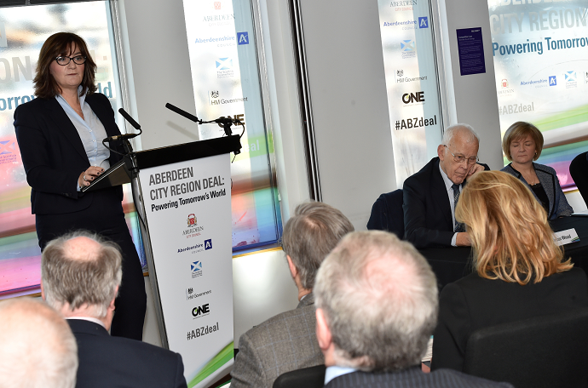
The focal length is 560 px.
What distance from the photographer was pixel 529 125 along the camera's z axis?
164 inches

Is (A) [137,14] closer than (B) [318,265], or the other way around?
(B) [318,265]

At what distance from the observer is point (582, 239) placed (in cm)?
273

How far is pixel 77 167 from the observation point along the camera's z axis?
293cm

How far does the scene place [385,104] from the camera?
17.1ft

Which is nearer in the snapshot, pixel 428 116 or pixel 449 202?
pixel 449 202

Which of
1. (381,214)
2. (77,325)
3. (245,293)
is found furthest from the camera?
(245,293)

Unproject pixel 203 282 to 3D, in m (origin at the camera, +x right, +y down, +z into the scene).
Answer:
(-0.49, 0.48, 2.97)

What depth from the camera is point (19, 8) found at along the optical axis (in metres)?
4.25

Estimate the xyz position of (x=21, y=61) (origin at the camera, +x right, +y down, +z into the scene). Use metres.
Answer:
(-2.10, -1.02, 4.28)

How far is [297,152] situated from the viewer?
5.01 m

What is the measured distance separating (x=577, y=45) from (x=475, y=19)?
1.58 meters

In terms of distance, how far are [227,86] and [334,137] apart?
1.06 m

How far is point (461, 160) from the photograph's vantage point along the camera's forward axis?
344cm

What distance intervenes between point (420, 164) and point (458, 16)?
1.51 meters

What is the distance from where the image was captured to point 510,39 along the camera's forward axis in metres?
6.06

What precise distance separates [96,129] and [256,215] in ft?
7.37

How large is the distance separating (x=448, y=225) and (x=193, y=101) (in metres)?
2.29

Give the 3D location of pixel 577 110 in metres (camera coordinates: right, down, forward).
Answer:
(3.29, -0.98, 6.45)

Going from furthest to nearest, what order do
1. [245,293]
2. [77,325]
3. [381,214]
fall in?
[245,293] > [381,214] > [77,325]

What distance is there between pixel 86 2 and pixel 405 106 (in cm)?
301

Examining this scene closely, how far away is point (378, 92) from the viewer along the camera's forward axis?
5164 millimetres
